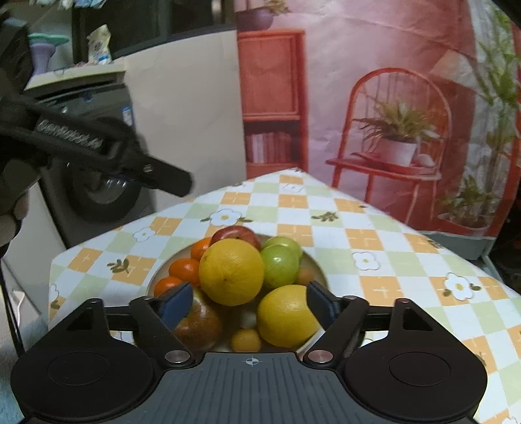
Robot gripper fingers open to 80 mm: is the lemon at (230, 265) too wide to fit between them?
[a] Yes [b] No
b
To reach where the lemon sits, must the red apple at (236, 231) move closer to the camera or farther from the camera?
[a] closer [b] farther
a
